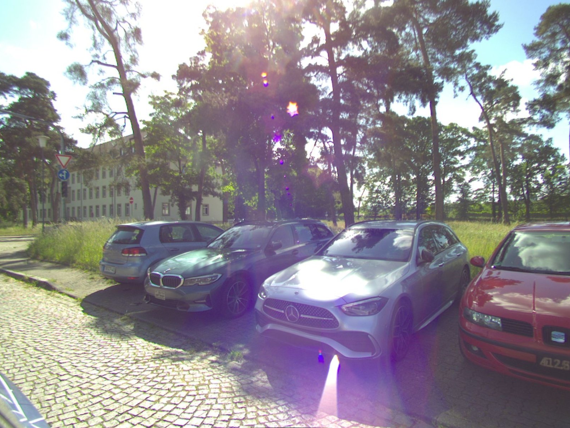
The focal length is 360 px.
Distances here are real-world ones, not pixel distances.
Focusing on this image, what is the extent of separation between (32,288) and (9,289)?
0.43m

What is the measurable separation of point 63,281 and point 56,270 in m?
2.18

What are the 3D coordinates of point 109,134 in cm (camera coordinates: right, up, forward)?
(-1133, 502, 2315)

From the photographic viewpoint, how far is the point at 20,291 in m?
7.96

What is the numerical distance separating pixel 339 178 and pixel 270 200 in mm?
15889

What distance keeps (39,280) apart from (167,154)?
25.6 metres

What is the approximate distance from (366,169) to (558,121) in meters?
30.3

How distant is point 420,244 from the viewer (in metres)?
4.73

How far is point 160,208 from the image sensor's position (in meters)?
60.6

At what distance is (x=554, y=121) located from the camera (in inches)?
1339

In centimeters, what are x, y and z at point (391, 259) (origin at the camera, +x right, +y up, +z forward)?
(135, -55, 450)

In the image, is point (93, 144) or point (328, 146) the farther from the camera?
point (93, 144)

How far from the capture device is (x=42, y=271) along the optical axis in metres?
10.2

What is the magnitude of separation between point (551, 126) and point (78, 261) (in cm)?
3916

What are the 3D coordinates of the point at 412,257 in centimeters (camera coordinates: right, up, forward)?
(160, -53, 446)

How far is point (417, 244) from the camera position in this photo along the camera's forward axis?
185 inches

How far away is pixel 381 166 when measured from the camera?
13.6 meters

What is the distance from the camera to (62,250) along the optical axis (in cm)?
1239

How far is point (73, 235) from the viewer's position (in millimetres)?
12584

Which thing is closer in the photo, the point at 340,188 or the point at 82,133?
the point at 340,188

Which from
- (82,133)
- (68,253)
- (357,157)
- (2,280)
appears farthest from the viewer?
(82,133)

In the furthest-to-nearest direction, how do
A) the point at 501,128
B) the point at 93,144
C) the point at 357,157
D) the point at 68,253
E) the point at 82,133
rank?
the point at 501,128 → the point at 93,144 → the point at 82,133 → the point at 357,157 → the point at 68,253
